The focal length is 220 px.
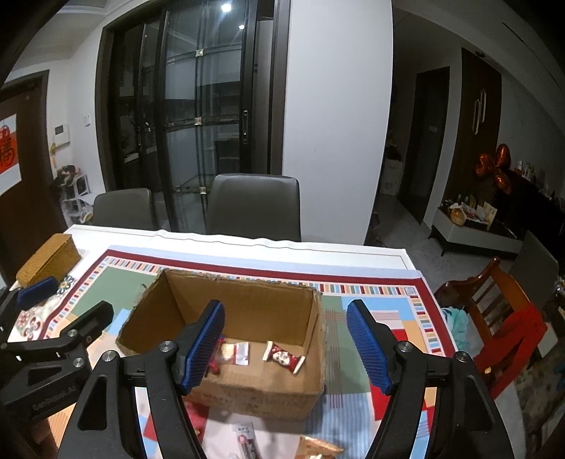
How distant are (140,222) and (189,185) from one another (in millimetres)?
848

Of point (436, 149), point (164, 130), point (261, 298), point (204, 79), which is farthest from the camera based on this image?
point (436, 149)

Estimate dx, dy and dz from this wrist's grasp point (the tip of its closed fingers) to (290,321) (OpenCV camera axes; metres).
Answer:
(0.006, 0.081, 0.188)

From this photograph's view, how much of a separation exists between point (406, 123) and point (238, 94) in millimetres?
2748

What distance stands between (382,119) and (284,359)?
1253mm

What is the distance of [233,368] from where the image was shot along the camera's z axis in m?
0.307

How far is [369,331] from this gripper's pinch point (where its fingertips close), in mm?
56

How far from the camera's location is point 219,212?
86.9 centimetres

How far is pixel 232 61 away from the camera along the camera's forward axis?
38.13 inches

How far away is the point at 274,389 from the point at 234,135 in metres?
1.371

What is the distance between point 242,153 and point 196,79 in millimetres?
638

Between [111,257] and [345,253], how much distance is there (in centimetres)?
72.4

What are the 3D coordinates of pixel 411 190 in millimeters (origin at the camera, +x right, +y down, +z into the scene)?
(1838, -773, 2740)

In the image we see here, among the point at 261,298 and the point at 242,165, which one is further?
the point at 242,165

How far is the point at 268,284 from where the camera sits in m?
0.285

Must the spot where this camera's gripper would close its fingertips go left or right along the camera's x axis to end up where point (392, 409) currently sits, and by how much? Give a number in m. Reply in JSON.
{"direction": "right", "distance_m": 0.032}

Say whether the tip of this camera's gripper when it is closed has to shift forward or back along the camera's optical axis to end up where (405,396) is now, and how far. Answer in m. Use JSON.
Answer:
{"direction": "back", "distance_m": 0.079}

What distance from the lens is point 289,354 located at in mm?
313

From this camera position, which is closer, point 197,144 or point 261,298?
point 261,298

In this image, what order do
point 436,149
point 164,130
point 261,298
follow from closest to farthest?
point 261,298 → point 164,130 → point 436,149

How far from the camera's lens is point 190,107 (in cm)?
114.8

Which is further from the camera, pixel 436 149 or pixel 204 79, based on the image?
pixel 436 149

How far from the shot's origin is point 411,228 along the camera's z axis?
91.66 inches

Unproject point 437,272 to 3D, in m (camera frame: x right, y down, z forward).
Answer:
(1.394, 0.263, 1.648)

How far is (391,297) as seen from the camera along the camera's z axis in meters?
0.461

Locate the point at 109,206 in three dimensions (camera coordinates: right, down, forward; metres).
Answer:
(-0.757, -0.160, 0.702)

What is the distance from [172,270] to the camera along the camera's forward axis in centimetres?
29.1
